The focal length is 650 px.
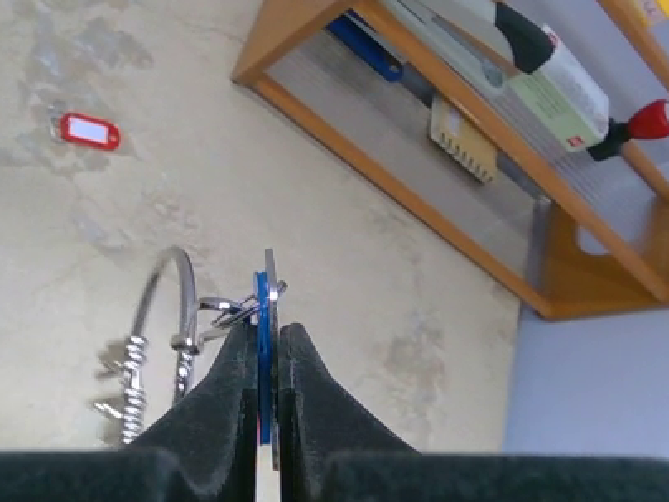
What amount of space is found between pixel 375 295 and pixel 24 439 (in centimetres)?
34.6

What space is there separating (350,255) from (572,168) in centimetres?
23.3

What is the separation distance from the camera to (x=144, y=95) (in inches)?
20.64

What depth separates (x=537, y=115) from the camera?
24.15 inches

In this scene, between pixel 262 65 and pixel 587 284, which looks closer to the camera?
pixel 262 65

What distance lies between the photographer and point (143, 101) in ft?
1.712

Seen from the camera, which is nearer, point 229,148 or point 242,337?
point 242,337

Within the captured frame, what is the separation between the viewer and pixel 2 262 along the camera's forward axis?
420 mm

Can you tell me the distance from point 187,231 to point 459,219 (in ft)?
1.149

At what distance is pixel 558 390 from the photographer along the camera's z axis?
75.0cm

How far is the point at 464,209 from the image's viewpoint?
766 millimetres

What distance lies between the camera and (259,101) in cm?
60.3

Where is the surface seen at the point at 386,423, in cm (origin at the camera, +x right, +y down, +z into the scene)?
(4.8, 16.0, 60.9)

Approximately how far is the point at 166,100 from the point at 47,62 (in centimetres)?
9.9

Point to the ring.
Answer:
[171, 312]

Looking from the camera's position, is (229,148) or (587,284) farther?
(587,284)

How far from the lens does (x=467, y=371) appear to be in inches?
27.58

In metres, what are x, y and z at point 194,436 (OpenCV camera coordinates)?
(-0.018, 0.024, 0.081)
